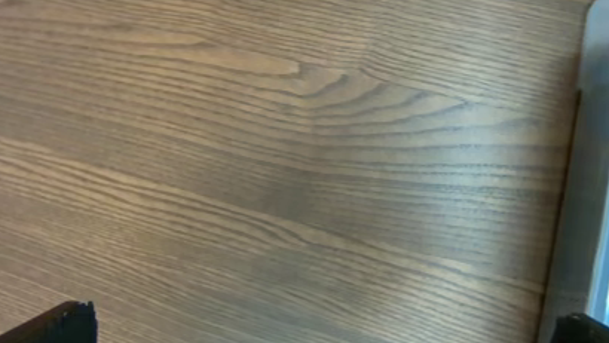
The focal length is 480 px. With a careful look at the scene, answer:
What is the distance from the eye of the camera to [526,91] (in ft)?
1.148

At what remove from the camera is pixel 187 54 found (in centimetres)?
39.9

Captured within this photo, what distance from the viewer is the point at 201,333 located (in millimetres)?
398

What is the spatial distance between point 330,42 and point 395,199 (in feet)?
0.436

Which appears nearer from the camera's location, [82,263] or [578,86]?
[578,86]

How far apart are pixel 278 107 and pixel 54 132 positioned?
0.198 m

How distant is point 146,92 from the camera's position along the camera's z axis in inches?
15.97

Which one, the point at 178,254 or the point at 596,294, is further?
the point at 178,254

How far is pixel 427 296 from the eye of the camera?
14.36 inches

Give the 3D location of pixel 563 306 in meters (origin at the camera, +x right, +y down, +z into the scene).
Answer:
(0.166, 0.086, 0.301)

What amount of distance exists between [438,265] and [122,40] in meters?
0.316

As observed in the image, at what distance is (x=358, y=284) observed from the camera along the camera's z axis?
0.374 metres

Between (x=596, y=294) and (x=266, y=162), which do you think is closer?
(x=596, y=294)

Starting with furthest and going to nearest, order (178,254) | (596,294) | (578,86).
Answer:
(178,254)
(578,86)
(596,294)

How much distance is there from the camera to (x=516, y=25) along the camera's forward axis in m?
0.351

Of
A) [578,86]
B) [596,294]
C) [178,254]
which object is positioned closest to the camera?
[596,294]

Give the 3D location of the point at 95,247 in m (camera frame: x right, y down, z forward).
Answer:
(-0.175, 0.064, 0.415)

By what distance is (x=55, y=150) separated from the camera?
422mm

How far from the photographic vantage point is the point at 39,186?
0.425 meters

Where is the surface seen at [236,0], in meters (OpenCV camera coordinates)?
(-0.054, -0.139, 0.391)

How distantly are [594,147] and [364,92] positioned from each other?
6.44 inches

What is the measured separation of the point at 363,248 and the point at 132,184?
0.647 feet

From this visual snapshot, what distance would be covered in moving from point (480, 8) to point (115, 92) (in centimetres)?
30.2
